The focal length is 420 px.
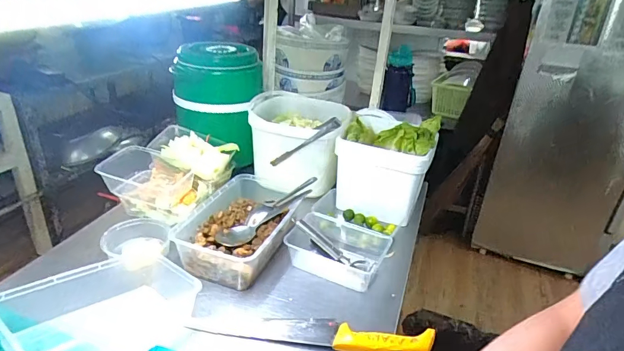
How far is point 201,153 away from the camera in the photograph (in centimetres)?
89.9

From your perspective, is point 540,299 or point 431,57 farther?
point 431,57

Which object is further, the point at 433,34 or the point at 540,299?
the point at 433,34

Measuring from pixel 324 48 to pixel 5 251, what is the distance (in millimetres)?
1542

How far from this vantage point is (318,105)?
102.2 cm

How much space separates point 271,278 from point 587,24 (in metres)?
1.571

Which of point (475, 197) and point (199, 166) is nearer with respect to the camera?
point (199, 166)

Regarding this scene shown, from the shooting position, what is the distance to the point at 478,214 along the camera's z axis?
2.119 m

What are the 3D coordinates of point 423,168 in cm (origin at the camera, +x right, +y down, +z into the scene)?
(21.4, -1.3, 79.9)

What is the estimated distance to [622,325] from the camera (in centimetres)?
19.0

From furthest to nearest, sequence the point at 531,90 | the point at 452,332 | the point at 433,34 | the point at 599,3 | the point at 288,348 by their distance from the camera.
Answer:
the point at 433,34
the point at 531,90
the point at 599,3
the point at 452,332
the point at 288,348

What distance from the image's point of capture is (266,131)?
2.818 feet

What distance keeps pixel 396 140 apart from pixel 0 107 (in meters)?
1.587

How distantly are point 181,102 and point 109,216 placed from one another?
0.304 meters

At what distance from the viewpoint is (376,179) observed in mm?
862

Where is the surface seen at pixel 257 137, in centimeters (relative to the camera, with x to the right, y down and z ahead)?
(-11.6, -8.0, 88.5)

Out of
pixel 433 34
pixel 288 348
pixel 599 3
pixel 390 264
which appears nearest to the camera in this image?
pixel 288 348

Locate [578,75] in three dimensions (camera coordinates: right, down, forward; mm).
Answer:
(1040, -393, 1624)

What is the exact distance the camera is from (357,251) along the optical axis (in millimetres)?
788

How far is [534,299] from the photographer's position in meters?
1.830

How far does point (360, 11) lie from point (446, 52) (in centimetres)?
55.5

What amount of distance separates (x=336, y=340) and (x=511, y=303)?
58.96 inches

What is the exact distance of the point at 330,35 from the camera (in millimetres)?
1015
